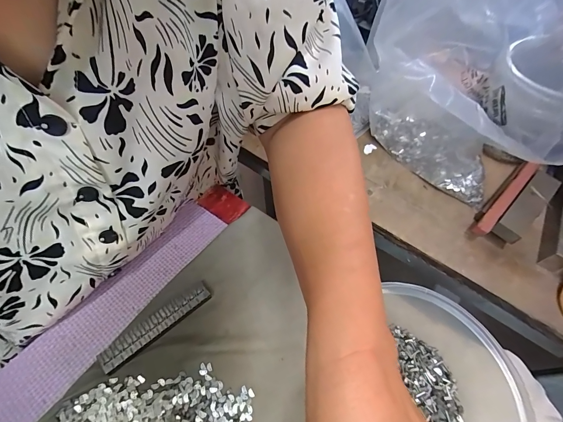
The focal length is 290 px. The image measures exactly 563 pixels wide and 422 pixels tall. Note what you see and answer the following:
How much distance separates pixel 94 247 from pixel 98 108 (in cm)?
11.1

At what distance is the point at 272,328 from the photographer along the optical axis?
0.269 m

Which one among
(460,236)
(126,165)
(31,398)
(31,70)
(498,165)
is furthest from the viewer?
(498,165)

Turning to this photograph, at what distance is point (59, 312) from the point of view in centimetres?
24.3

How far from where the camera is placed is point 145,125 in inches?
7.37

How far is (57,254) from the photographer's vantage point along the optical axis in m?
0.210

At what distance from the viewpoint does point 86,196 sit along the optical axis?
0.645 ft

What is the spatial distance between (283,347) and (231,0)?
26.5 cm

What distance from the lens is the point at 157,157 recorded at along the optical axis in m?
0.203

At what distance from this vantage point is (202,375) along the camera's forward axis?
24.4cm

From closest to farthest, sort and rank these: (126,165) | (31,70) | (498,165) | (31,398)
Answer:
(31,70) → (126,165) → (31,398) → (498,165)

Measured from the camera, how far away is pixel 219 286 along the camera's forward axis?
28.8 cm

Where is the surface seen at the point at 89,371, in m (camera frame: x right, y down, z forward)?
(-0.158, 0.132, 0.241)

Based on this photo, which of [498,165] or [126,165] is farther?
[498,165]

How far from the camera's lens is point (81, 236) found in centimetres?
21.4

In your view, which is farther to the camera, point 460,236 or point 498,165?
point 498,165

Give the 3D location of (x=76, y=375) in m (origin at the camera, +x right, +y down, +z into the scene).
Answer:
(-0.168, 0.136, 0.241)

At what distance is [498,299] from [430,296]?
4.24 inches

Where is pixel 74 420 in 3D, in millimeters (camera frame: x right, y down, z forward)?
(-155, 157, 219)

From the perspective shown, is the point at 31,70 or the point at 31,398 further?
the point at 31,398

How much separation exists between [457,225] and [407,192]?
63 millimetres

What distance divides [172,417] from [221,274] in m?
0.121

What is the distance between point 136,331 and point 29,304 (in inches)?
3.14
